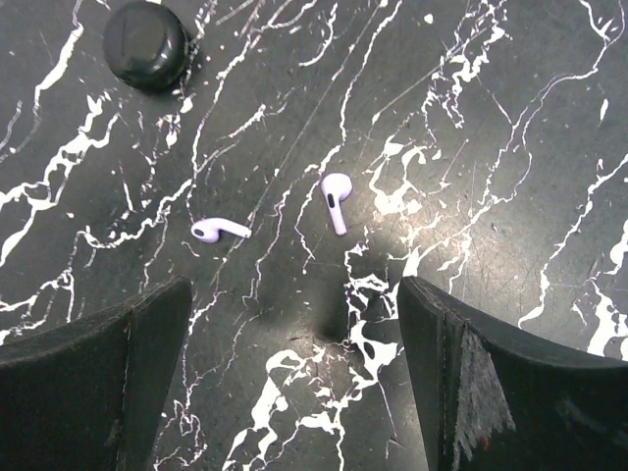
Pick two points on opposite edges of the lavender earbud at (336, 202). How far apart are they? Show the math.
Real span ≈ 3.2 cm
Edge pixels: (336, 173), (336, 233)
Apparent span = 233 − 173 = 60 px
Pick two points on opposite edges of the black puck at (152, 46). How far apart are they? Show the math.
Real span ≈ 4.7 cm
Edge pixels: (104, 42), (187, 49)
Apparent span = √((187 − 104)² + (49 − 42)²) = 83 px
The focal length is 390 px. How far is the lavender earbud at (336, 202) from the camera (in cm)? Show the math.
Depth = focal length × real span ÷ apparent span = 390 × 3.2 ÷ 60 = 20.8 cm
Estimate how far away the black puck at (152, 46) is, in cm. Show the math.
Depth = focal length × real span ÷ apparent span = 390 × 4.7 ÷ 83 = 22.1 cm
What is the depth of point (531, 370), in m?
0.06
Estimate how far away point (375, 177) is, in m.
0.21
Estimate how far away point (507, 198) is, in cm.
20.3
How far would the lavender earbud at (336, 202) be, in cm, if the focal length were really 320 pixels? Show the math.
Depth = focal length × real span ÷ apparent span = 320 × 3.2 ÷ 60 = 17.1 cm
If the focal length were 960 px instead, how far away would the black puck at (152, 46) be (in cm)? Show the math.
Depth = focal length × real span ÷ apparent span = 960 × 4.7 ÷ 83 = 54.4 cm
